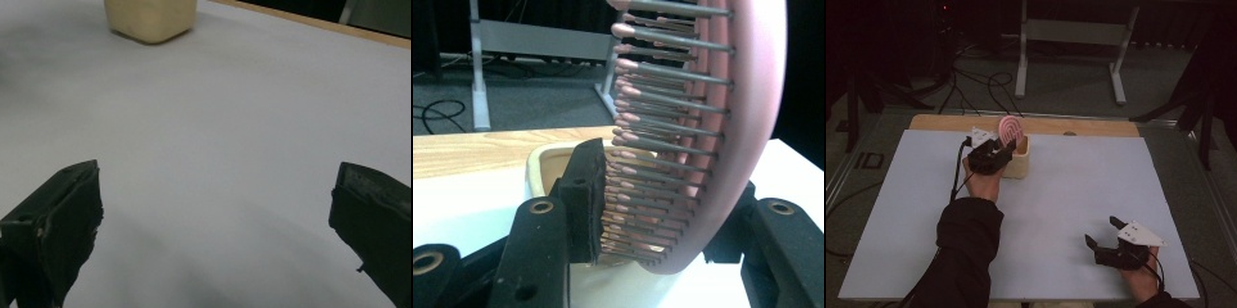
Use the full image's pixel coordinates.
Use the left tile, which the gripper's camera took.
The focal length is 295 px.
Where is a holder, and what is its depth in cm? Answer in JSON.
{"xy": [153, 18], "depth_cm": 28.9}
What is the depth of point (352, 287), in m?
0.13
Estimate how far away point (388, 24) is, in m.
1.38
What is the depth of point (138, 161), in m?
0.19
